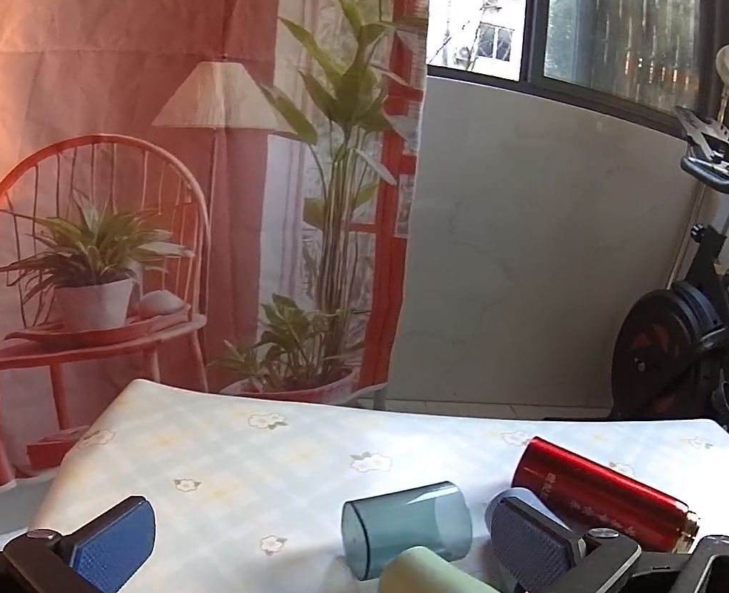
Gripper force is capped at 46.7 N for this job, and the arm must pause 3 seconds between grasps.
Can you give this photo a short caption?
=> Cups and a red cylinder on a floral tablecloth
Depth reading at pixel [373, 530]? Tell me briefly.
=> From the lens, pixel [373, 530] is about 35 cm away.
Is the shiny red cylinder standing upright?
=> No, it's on its side.
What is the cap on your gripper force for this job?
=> My gripper force is capped at 46.7 N.
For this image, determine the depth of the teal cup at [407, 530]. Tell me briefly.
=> The range from the camera to the teal cup at [407, 530] is 36 cm.
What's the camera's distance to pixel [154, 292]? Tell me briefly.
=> The estimated depth of pixel [154, 292] from the camera is 85 cm.
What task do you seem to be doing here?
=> Possibly picking up or arranging cups
